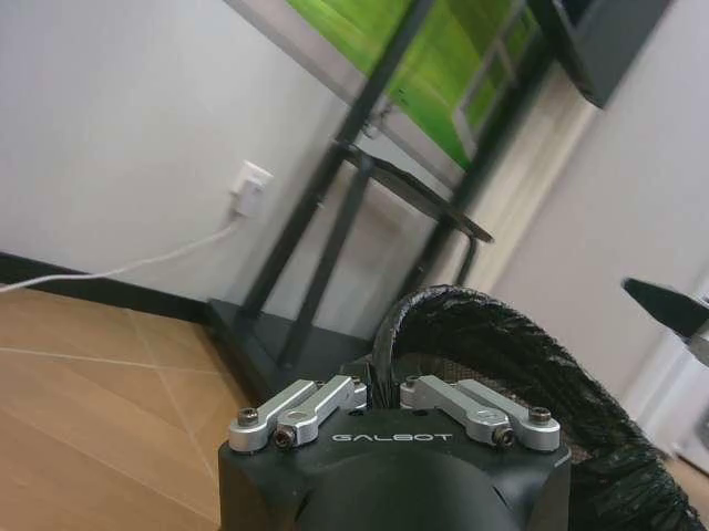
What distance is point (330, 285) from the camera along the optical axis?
1.396 metres

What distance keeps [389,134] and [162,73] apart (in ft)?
2.087

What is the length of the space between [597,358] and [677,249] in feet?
1.433

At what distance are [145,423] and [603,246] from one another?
1.526m

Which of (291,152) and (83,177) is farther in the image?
(291,152)

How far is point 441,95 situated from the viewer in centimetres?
132.7

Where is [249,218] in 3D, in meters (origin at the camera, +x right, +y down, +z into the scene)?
(-0.269, -0.137, 1.111)

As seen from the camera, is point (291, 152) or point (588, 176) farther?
point (588, 176)

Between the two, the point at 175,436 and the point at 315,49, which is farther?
the point at 315,49

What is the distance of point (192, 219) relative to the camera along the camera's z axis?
1019 mm

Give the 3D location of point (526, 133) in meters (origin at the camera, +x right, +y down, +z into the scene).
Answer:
(0.571, -0.466, 1.456)

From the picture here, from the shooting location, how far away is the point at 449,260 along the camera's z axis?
4.879ft

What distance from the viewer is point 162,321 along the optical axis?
105.0 centimetres

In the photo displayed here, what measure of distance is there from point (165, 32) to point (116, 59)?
10.4 centimetres

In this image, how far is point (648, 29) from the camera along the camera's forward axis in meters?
1.369

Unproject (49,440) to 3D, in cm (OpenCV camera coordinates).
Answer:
(-40.1, 22.1, 56.9)

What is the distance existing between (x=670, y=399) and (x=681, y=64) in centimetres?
116.5

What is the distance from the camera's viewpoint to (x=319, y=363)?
110.3 centimetres

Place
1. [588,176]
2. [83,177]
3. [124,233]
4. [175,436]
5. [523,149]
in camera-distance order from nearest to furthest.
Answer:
1. [175,436]
2. [83,177]
3. [124,233]
4. [523,149]
5. [588,176]

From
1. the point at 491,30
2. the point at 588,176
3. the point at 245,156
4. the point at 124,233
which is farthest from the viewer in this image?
the point at 588,176

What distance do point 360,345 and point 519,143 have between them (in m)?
0.855

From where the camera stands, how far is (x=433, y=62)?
1252 mm

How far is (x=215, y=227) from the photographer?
106.3 cm
